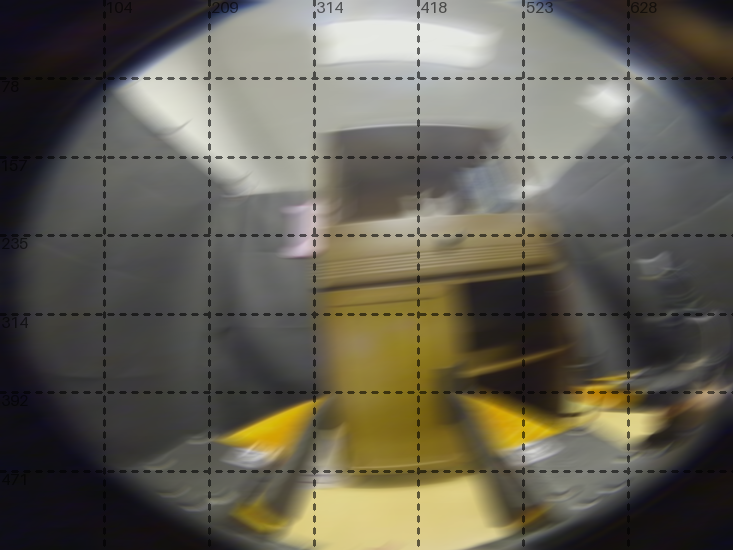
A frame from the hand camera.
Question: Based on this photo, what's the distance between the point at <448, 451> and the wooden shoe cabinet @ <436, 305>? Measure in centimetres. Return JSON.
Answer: {"answer_cm": 18.4}

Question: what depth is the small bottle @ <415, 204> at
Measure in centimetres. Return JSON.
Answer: {"answer_cm": 39.1}

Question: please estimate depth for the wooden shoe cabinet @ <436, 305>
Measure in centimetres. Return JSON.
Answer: {"answer_cm": 22.4}

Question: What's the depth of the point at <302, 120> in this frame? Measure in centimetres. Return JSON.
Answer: {"answer_cm": 114.5}

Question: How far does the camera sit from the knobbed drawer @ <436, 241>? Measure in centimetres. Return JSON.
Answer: {"answer_cm": 24.1}

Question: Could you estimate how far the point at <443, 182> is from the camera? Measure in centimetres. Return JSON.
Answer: {"answer_cm": 45.4}

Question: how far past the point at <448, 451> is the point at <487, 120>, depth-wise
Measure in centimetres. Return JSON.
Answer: {"answer_cm": 91.3}

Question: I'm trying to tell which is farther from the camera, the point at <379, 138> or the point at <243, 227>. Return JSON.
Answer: {"answer": "point at <243, 227>"}

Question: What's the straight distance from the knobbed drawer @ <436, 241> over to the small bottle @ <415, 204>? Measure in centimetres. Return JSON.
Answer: {"answer_cm": 17.9}

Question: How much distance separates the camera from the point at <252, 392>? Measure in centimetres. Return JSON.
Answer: {"answer_cm": 38.7}

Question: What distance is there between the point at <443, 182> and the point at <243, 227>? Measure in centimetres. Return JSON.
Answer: {"answer_cm": 46.9}

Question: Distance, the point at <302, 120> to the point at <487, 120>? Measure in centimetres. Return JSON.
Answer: {"answer_cm": 113.1}

